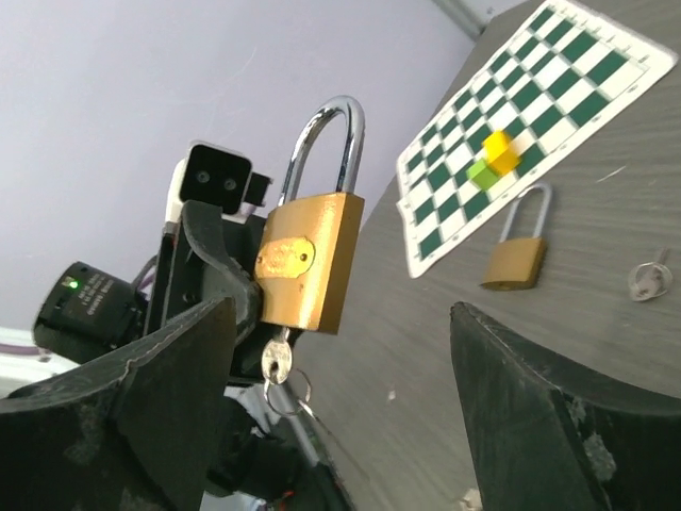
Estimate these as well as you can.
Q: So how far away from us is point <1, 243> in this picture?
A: 67.6 cm
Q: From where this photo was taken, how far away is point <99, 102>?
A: 68.5 cm
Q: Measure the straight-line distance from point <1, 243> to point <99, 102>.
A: 25.1 cm
